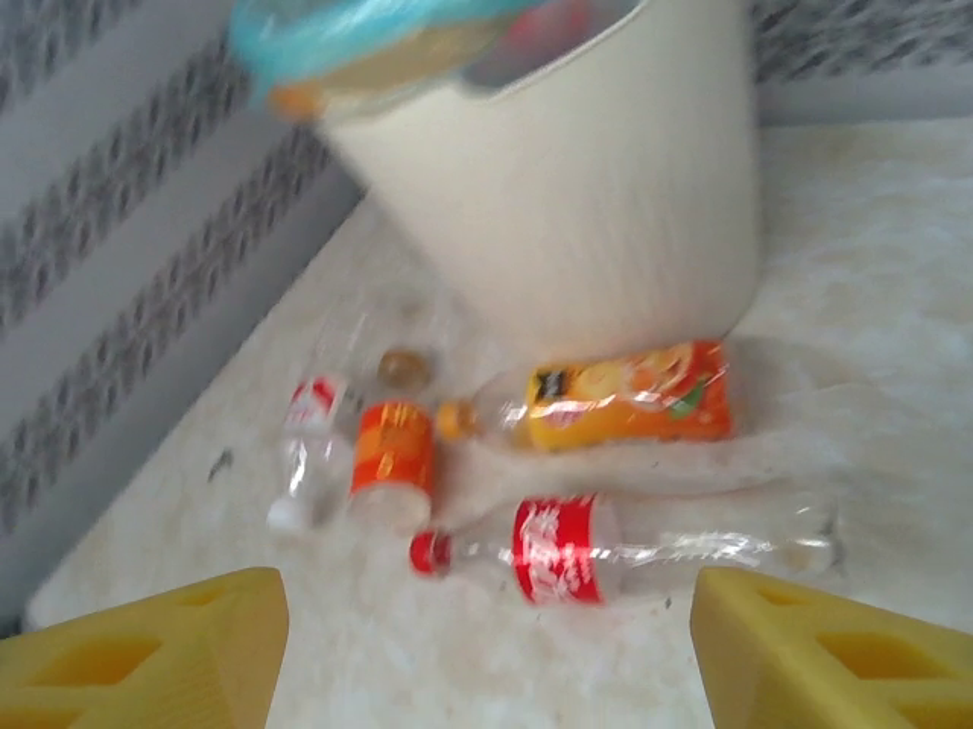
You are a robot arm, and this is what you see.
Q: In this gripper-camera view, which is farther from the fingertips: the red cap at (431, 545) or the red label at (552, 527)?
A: The red cap
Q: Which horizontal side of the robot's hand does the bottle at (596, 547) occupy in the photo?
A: Right
